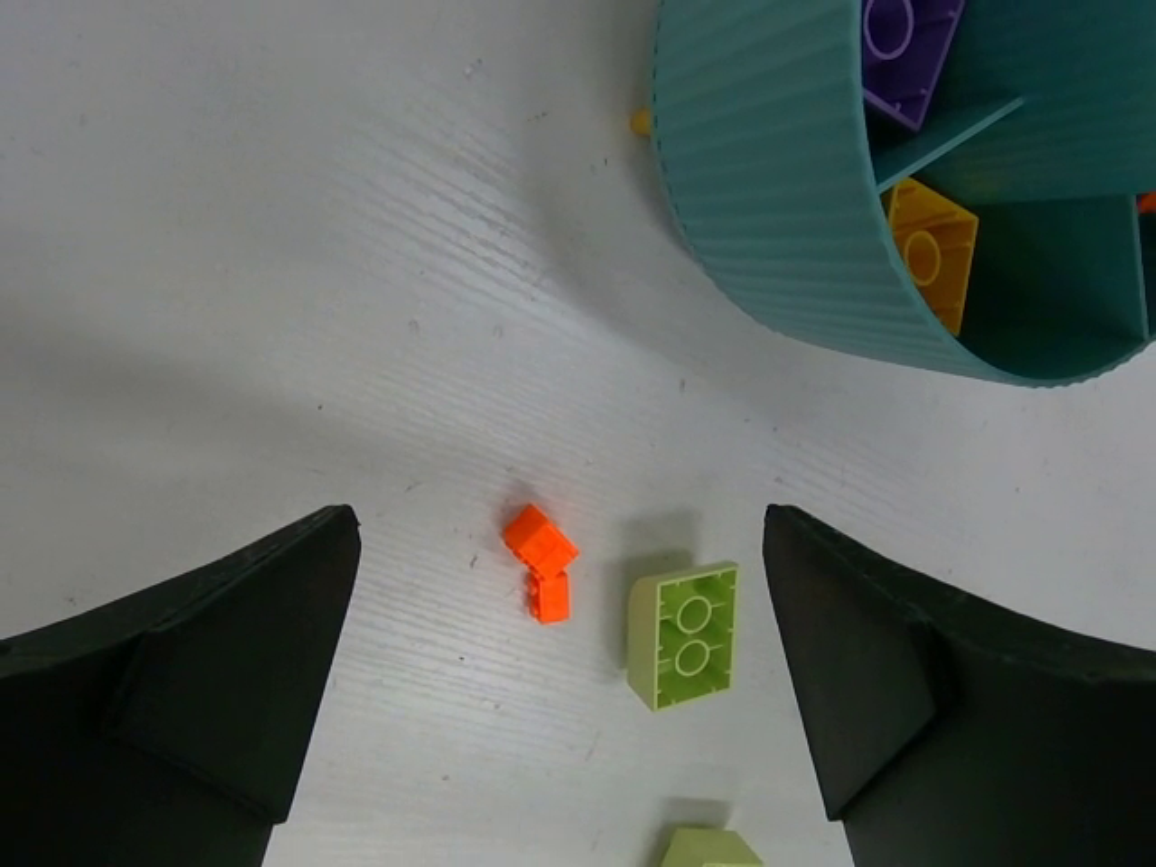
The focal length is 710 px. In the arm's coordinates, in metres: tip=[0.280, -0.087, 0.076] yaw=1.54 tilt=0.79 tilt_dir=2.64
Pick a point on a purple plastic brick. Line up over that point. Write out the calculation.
Purple plastic brick: pixel (909, 35)
Where the gripper would land: (468, 456)
Error right in the picture ≈ 0.072 m
Error up in the picture ≈ 0.098 m
Picture right, in the arm's axes = (cos(yaw), sin(yaw)) = (cos(1.54), sin(1.54)) = (0.031, 1.000)
Picture up, in the arm's axes = (-sin(yaw), cos(yaw)) = (-1.000, 0.031)
Move = error right × picture right + error up × picture up = 0.072 × (0.031, 1.000) + 0.098 × (-1.000, 0.031) = (-0.096, 0.075) m
New position = tip + move = (0.280, -0.087) + (-0.096, 0.075) = (0.184, -0.012) m
Distance to move = √((-0.096)² + 0.075²) = 0.122 m
Already lined up (within 0.02 m)? 0.122 ≥ 0.02, so no
